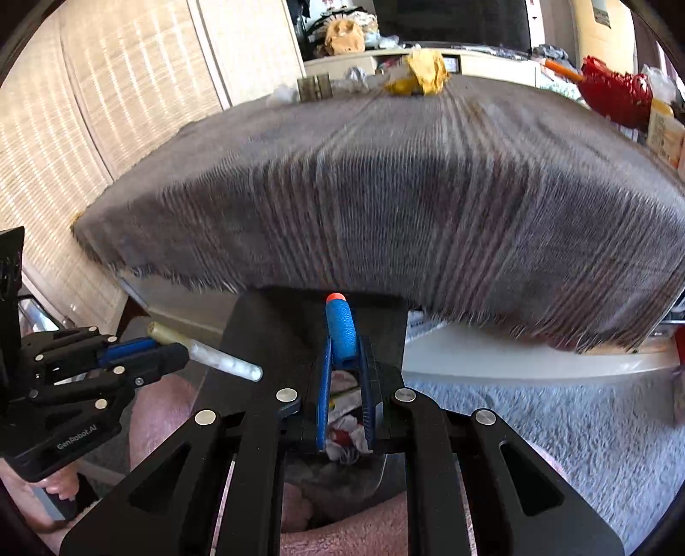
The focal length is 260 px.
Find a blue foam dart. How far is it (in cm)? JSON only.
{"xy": [338, 315], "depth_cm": 12.9}
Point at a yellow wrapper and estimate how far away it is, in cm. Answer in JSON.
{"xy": [427, 74], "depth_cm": 20.1}
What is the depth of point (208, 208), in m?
0.191
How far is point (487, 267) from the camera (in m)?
0.167
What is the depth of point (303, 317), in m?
0.259
